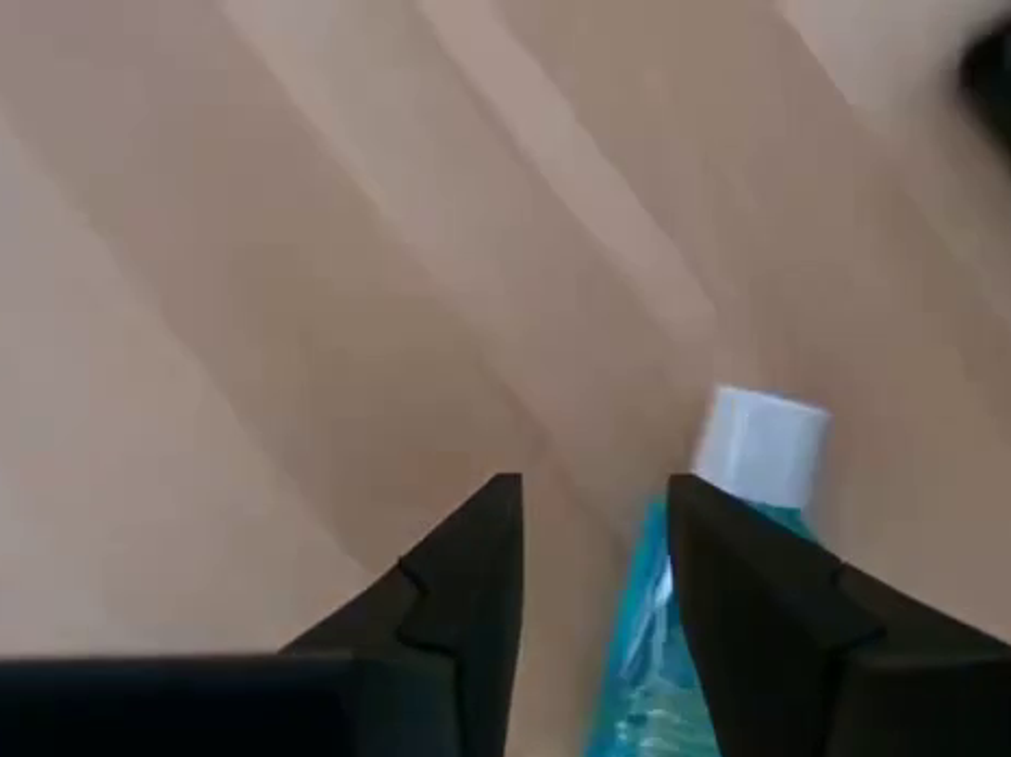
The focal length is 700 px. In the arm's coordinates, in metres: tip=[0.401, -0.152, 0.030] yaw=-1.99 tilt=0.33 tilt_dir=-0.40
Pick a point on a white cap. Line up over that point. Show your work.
White cap: at (764, 430)
Where the gripper would land: (588, 465)
Gap right in the image ~ 0.036 m
Gap up in the image ~ 0.008 m
Image right, in the arm's axes = (cos(yaw), sin(yaw)) = (cos(-1.99), sin(-1.99)) = (-0.407, -0.913)
Image up, in the arm's axes = (-sin(yaw), cos(yaw)) = (0.913, -0.407)
Move = gap right * image right + gap up * image up = 0.036 * (-0.407, -0.913) + 0.008 * (0.913, -0.407) = (-0.007, -0.036) m
Target = tip + move = (0.401, -0.152) + (-0.007, -0.036) = (0.394, -0.188) m
Distance to move = sqrt((-0.007)**2 + (-0.036)**2) = 0.037 m
Lined up already (within 0.02 m)? 0.037 >= 0.02, so no
